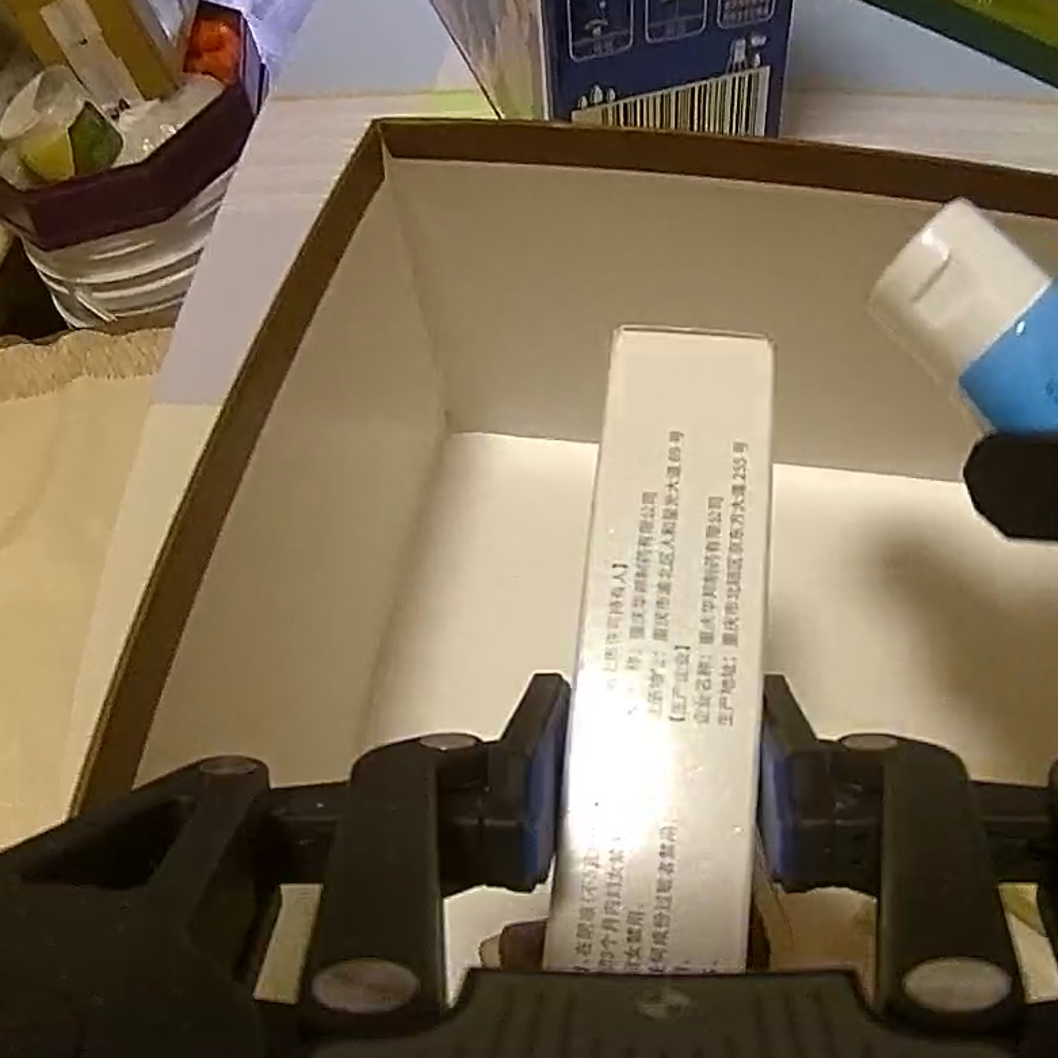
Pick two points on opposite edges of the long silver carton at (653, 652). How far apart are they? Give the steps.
True span ≈ 2.5 cm
Edges: (577, 645), (762, 662)
Span in pixels = sqrt((762 - 577)^2 + (662 - 645)^2) = 186 px
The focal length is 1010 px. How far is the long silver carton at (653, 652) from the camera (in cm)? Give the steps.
Distance = focal length * true span / span in pixels = 1010 * 2.5 / 186 = 13.6 cm
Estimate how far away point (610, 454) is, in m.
0.146
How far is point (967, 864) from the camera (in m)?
0.077
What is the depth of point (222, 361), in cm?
32.4
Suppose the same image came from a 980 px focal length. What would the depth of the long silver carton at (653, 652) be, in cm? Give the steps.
Distance = focal length * true span / span in pixels = 980 * 2.5 / 186 = 13.2 cm
